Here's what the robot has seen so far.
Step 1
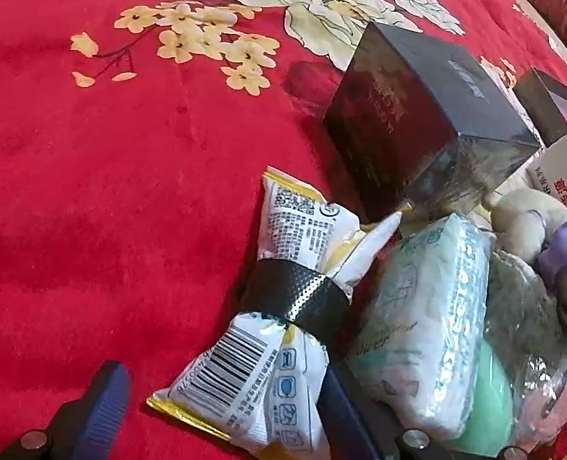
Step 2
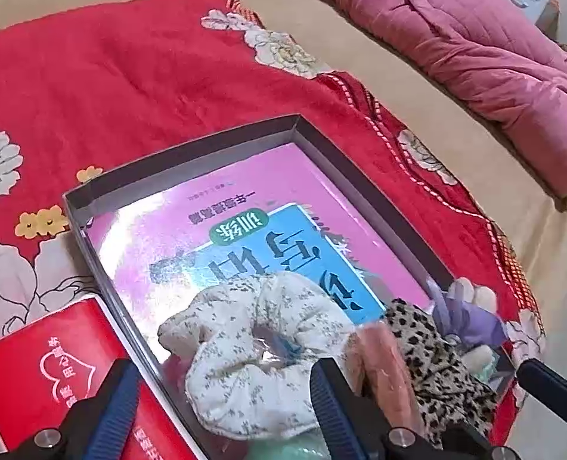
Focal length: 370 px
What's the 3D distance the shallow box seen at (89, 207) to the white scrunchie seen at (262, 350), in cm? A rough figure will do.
about 16 centimeters
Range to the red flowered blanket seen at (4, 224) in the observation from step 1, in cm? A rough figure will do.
about 11 centimeters
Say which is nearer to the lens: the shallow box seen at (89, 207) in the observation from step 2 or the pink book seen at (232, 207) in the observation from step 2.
the shallow box
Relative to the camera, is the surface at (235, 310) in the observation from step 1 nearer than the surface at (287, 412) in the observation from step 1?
nope
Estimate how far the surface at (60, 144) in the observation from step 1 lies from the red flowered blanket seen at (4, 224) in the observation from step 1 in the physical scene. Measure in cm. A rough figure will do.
about 4 centimeters
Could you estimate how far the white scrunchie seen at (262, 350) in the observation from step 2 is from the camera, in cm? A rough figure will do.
about 17 centimeters
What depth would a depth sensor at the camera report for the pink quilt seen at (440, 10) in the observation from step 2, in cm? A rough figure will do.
about 57 centimeters
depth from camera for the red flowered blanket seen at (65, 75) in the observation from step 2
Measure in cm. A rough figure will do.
about 33 centimeters
